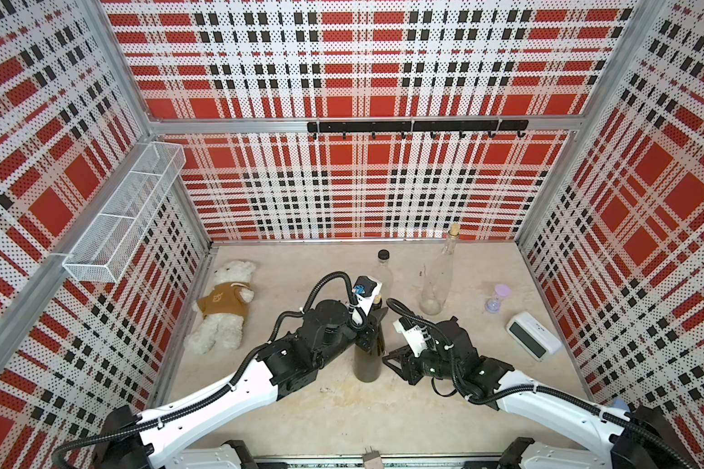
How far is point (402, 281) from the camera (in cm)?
112.5
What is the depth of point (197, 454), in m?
0.56
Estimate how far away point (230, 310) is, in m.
0.97
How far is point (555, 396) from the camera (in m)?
0.51
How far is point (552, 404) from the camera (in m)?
0.51
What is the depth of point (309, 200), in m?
1.16
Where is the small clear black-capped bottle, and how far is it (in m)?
(383, 255), 0.843 m
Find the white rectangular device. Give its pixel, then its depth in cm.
(522, 327), 93.1 cm
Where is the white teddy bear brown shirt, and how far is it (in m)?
(222, 309), 0.981 m
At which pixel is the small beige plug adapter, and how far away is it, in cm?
(374, 465), 75.0 cm
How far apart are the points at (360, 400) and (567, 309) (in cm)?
70.1
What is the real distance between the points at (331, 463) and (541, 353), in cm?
62.0
